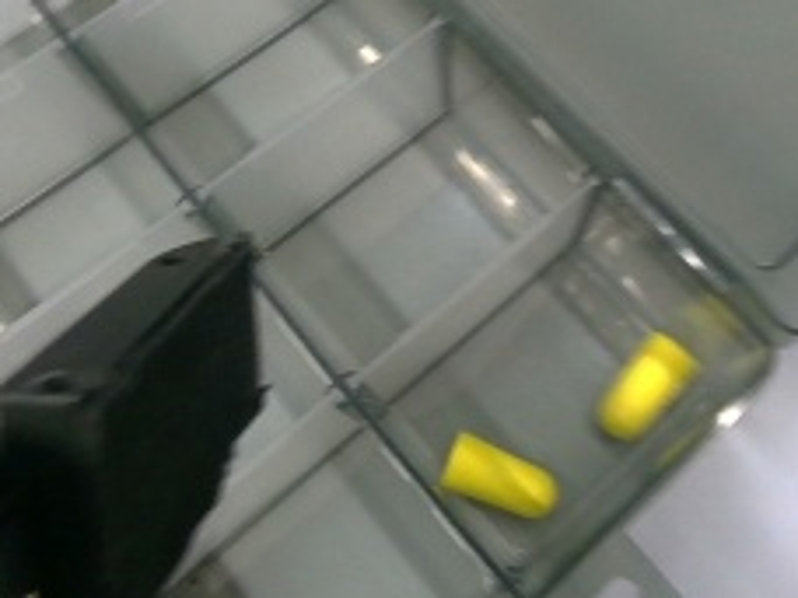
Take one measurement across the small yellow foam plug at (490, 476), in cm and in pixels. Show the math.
Real size ≈ 2.4 cm
Edge pixels: (448, 455), (551, 507)
Size in pixels = √((551 - 448)² + (507 - 455)²) = 115 px
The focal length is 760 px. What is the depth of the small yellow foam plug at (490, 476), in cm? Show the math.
Depth = focal length × real size / size in pixels = 760 × 2.4 / 115 = 15.9 cm
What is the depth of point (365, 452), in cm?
16.9
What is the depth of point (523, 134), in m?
0.20
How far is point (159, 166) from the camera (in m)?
0.19
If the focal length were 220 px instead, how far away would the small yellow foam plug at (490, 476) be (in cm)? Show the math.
Depth = focal length × real size / size in pixels = 220 × 2.4 / 115 = 4.6 cm
